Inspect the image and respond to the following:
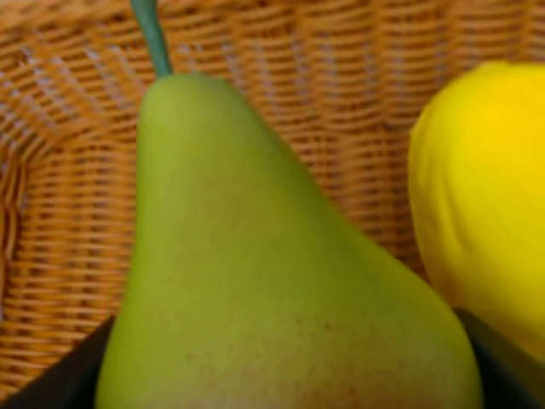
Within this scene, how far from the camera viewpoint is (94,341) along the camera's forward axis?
11.6 cm

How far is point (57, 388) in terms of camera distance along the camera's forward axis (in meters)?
0.098

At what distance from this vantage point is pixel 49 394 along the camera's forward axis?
3.78 inches

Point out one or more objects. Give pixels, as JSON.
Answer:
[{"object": "glossy yellow lemon", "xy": [485, 205]}]

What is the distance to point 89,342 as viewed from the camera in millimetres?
113
